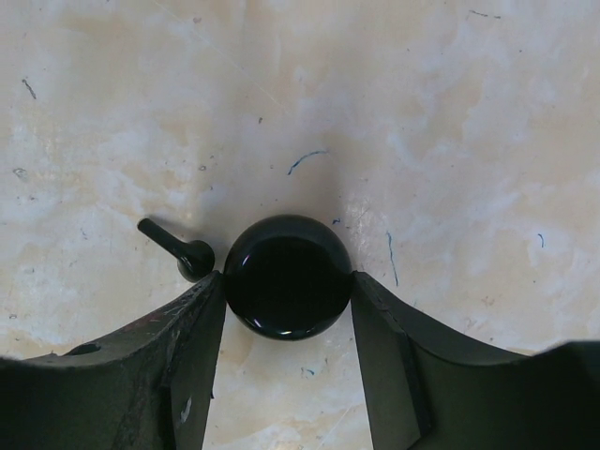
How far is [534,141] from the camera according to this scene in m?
0.148

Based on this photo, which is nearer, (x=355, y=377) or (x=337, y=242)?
(x=337, y=242)

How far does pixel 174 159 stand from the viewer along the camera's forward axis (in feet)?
0.460

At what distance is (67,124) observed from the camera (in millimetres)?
135

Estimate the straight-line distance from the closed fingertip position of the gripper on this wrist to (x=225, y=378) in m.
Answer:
0.056

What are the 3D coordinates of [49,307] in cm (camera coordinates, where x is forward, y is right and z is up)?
(14.9, -10.3, -3.2)

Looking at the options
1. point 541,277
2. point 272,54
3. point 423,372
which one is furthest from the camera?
point 541,277

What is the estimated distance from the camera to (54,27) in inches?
5.03

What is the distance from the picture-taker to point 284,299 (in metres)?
0.134

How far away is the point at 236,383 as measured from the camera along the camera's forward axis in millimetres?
162

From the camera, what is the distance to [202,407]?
0.113 metres

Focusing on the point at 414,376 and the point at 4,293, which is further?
the point at 4,293

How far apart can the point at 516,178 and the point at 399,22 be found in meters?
0.078

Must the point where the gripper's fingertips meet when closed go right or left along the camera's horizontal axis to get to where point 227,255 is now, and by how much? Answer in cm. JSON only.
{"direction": "left", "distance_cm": 2.4}

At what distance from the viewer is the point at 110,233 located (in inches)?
5.68

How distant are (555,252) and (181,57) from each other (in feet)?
0.570

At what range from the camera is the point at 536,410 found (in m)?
0.044

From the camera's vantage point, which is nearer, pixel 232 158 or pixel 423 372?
pixel 423 372

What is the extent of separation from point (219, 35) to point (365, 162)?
0.072 metres

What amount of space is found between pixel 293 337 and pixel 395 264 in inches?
2.06

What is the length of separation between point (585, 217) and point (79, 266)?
213mm

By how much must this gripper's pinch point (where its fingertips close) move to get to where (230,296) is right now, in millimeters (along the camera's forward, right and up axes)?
(-11, -22, -6)

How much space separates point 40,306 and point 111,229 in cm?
4.5

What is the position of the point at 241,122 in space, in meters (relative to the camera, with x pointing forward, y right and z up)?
(0.139, -0.022, 0.040)

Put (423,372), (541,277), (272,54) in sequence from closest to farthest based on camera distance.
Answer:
(423,372), (272,54), (541,277)

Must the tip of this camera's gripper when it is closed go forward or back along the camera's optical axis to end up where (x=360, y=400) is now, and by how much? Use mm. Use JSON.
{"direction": "forward", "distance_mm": 20}

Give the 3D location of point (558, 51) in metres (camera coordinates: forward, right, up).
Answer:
(0.141, 0.101, 0.069)
